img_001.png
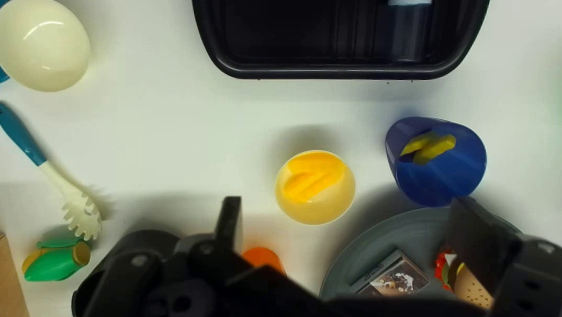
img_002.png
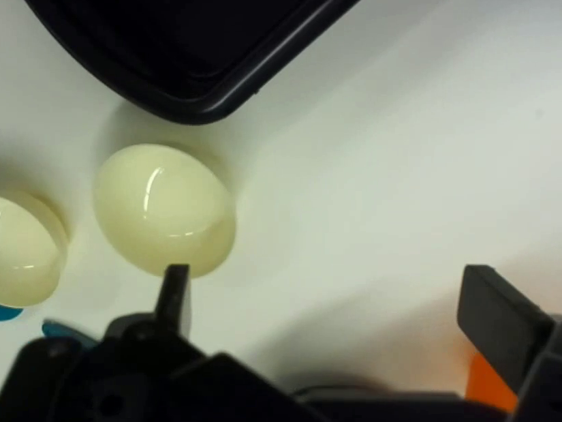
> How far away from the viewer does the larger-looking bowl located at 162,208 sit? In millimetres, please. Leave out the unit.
298
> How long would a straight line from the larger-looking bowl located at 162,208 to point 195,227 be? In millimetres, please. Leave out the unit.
23
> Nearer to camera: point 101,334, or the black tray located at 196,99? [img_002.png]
black tray located at 196,99
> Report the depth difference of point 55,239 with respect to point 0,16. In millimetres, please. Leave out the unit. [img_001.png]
118
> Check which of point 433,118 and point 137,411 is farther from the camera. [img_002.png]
point 433,118
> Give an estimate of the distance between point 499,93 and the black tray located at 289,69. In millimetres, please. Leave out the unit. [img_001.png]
216
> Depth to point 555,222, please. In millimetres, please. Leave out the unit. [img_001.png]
447
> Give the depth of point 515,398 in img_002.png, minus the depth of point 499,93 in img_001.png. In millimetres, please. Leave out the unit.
-137
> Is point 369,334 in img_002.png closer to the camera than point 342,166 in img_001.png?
Yes
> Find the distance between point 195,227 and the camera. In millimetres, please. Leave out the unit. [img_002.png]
299
